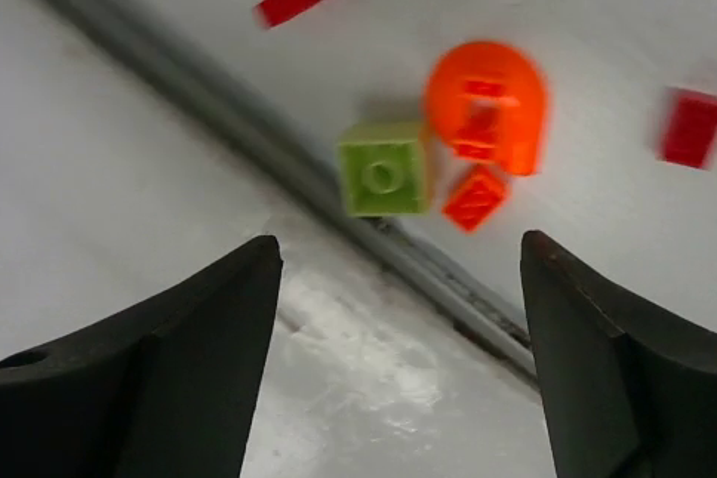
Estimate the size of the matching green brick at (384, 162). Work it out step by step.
Actual size ≈ 3.4 cm
Edge pixels: (382, 124), (388, 215)
Size in the image = √((388 - 382)² + (215 - 124)²) = 91 px
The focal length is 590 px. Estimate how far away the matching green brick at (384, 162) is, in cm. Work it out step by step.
Depth = focal length · actual size / size in the image = 590 · 3.4 / 91 = 22.0 cm
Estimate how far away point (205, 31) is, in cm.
23.5
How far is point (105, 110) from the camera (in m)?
0.259
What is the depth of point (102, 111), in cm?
26.0
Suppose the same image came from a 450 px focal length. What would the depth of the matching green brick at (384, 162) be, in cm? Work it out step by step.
Depth = focal length · actual size / size in the image = 450 · 3.4 / 91 = 16.8 cm
